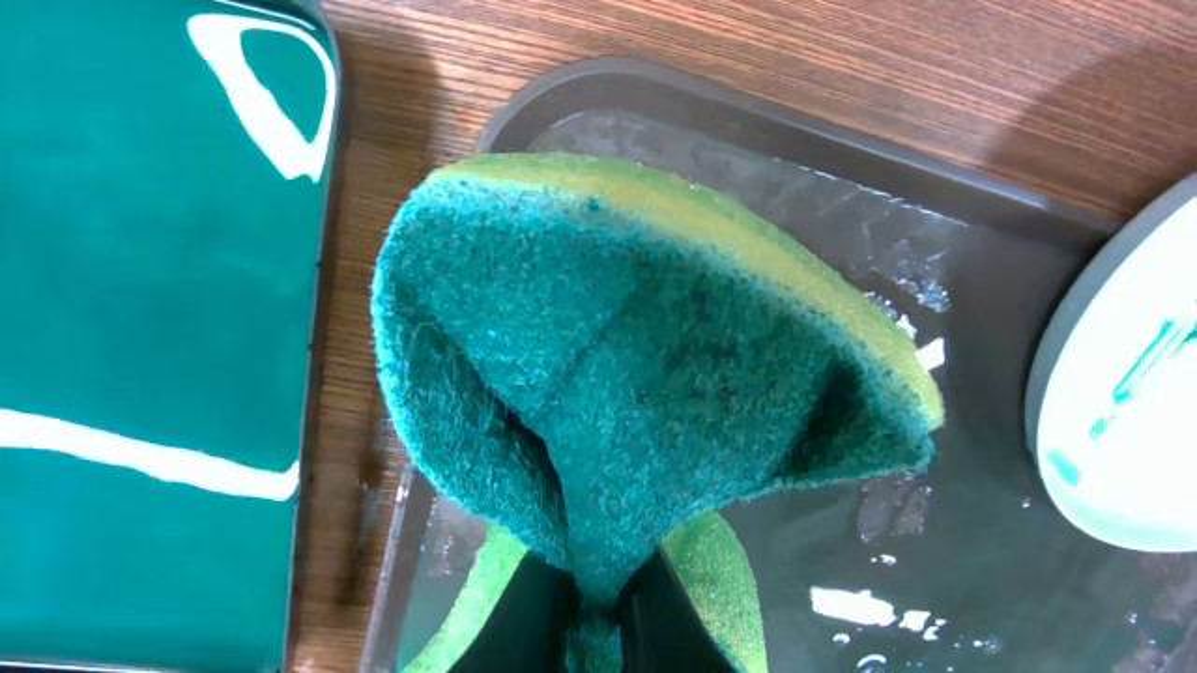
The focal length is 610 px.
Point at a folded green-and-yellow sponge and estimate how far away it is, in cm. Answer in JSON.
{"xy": [636, 374], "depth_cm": 6.9}
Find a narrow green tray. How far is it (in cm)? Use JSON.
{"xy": [152, 281], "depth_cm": 20.0}
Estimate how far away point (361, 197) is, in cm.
20.2
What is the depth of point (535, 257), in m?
0.07
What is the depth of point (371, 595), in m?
0.25
